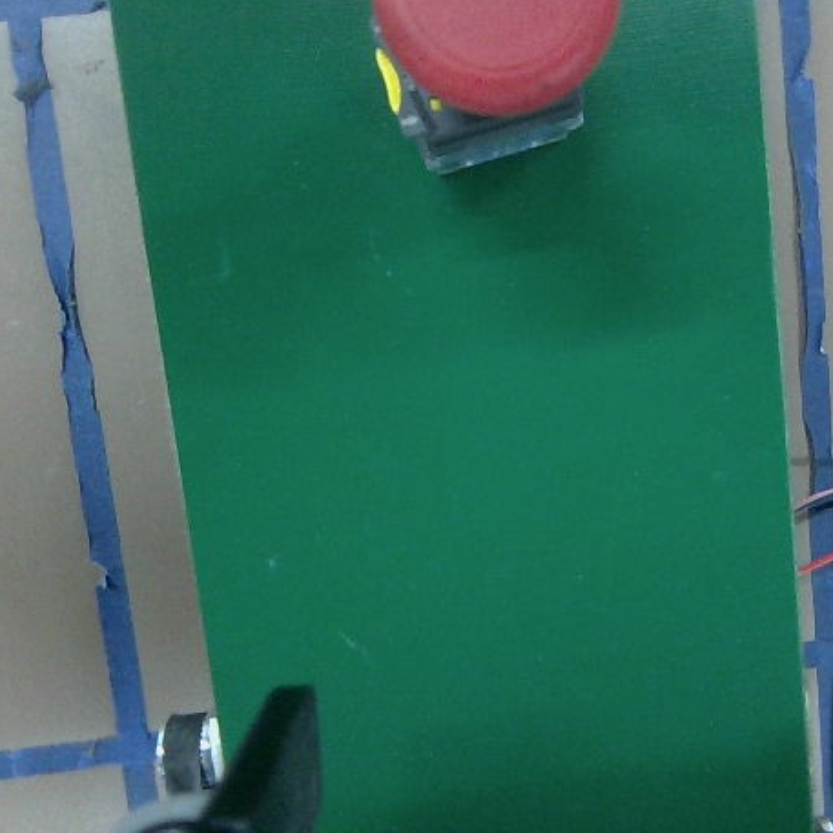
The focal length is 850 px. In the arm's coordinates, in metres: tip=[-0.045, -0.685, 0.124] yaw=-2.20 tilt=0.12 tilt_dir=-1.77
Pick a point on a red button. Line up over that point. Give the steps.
Red button: at (494, 30)
Where the gripper would land: (531, 611)
Error right in the image ~ -0.012 m
Error up in the image ~ 0.120 m
Image right, in the arm's axes = (cos(yaw), sin(yaw)) = (cos(-2.20), sin(-2.20)) = (-0.589, -0.808)
Image up, in the arm's axes = (-sin(yaw), cos(yaw)) = (0.808, -0.589)
Move = error right * image right + error up * image up = -0.012 * (-0.589, -0.808) + 0.120 * (0.808, -0.589) = (0.104, -0.061) m
Target = tip + move = (-0.045, -0.685) + (0.104, -0.061) = (0.059, -0.746) m
Distance to move = sqrt(0.104**2 + (-0.061)**2) = 0.121 m
Lined up to begin with (within 0.02 m)? 0.121 >= 0.02, so no
